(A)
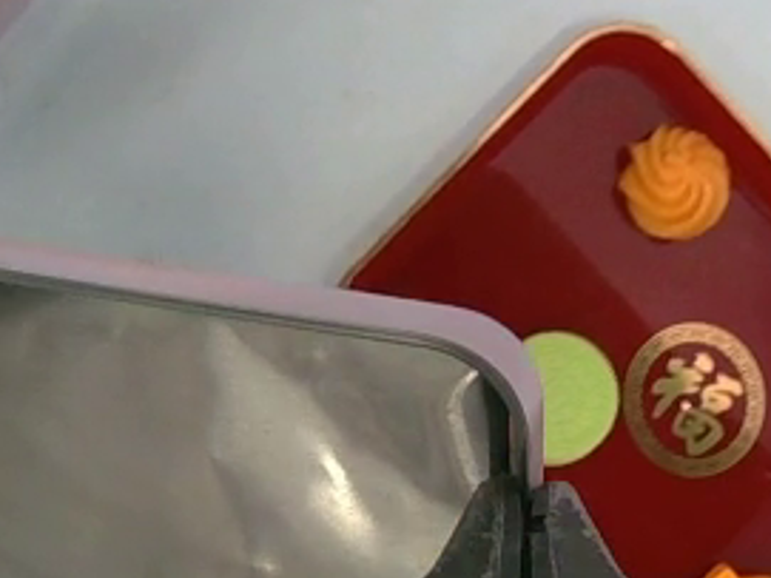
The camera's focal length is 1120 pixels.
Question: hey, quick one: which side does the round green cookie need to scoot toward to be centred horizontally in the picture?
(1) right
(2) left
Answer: 2

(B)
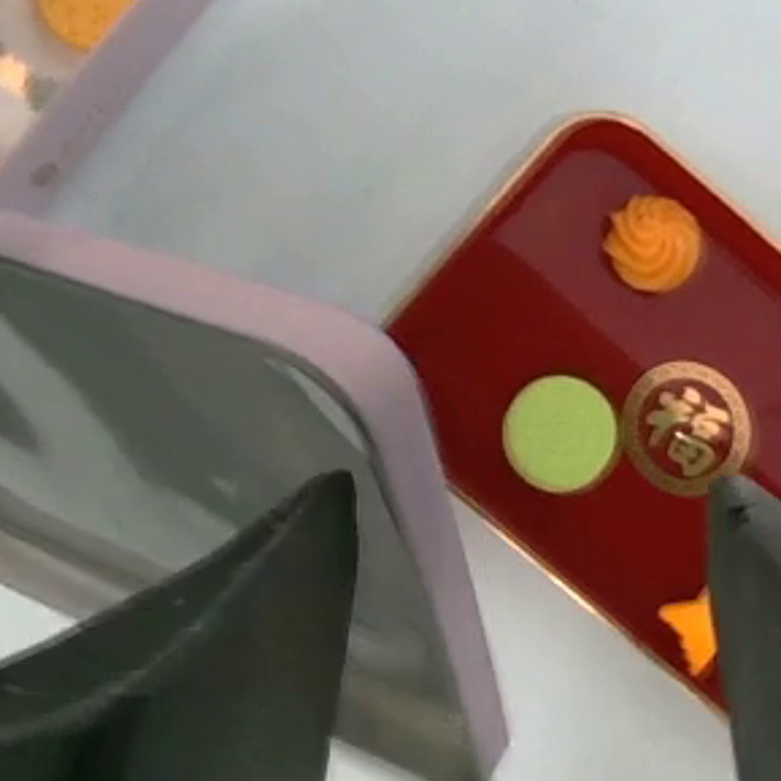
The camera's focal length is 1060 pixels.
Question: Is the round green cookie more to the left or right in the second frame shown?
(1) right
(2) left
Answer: 1

